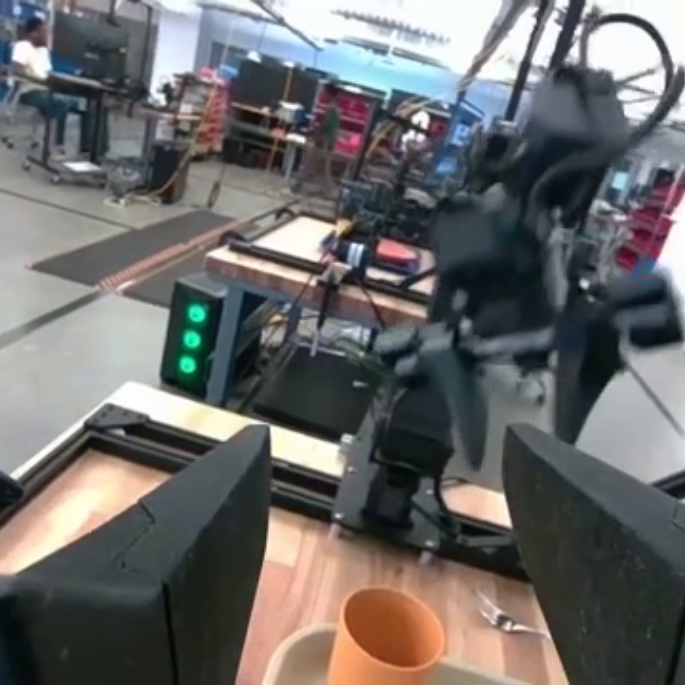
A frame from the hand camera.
- remaining TCP advance to the cup at column 391, row 638? Use cm.
= 27.3
